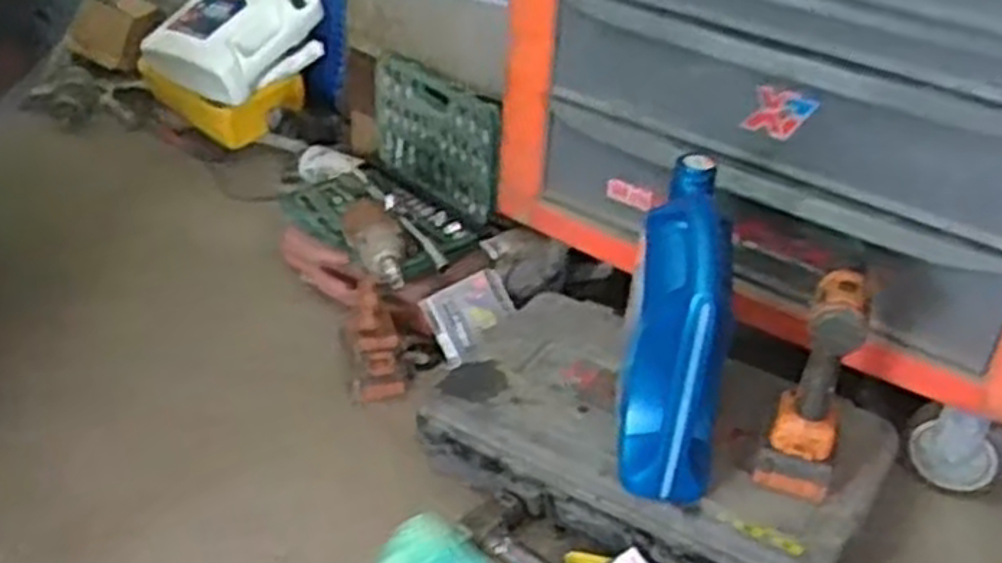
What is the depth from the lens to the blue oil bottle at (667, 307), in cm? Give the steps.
Opposite edges: (703, 156), (653, 500)
Physical size across the line of sight ~ 37.2 cm
Size in the image = sqrt((703 - 653)**2 + (500 - 156)**2) = 348 px
Focal length ~ 1050 px
Distance from the camera = focal length * physical size / size in the image = 1050 * 37.2 / 348 = 112.2 cm
